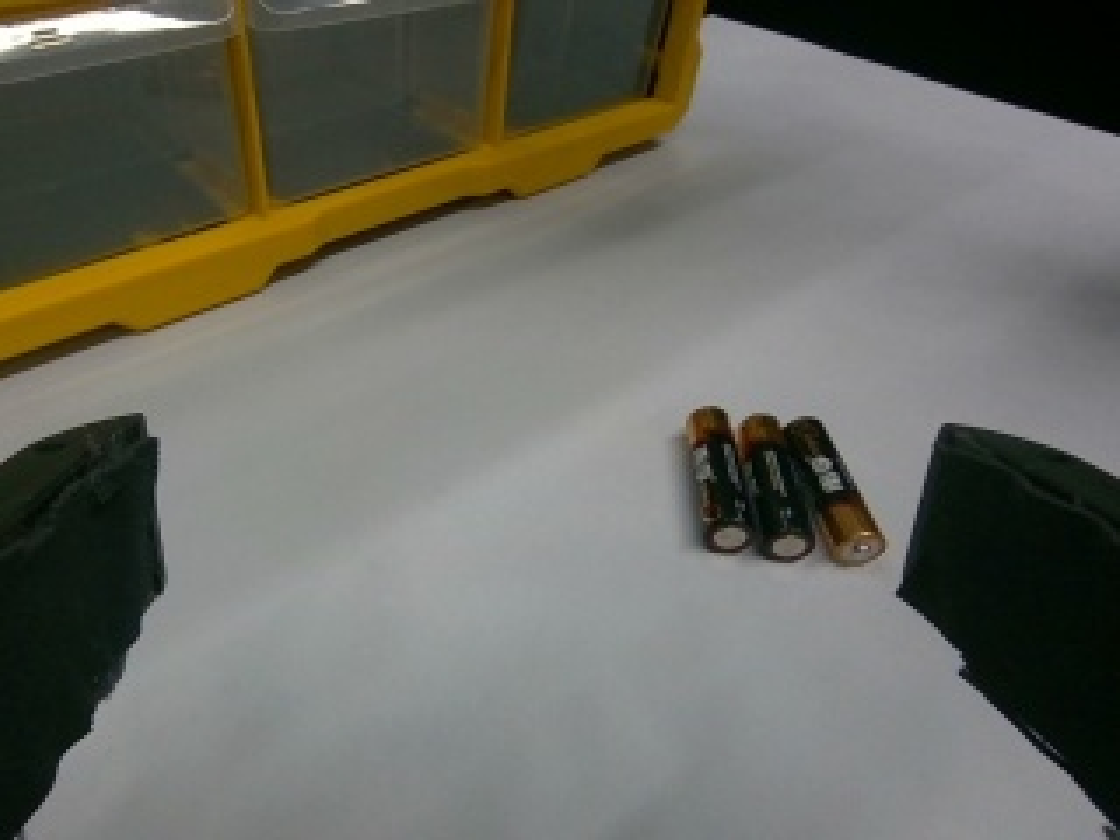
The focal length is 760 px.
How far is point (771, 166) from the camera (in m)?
0.42
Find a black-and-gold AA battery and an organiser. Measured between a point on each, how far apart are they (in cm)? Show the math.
Black-and-gold AA battery: pixel (845, 519), depth ≈ 21.1 cm
Organiser: pixel (43, 169), depth ≈ 23.9 cm
Offset across the image ≈ 26.2 cm
Depth offset = 23.9 - 21.1 = 2.8 cm
Distance = √(offset across the image² + depth offset²) = √(26.2² + 2.8²) = 26.3 cm
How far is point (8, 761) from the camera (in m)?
0.07
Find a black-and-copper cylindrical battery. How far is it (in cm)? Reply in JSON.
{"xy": [785, 526], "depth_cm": 20.9}
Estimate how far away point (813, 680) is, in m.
0.19
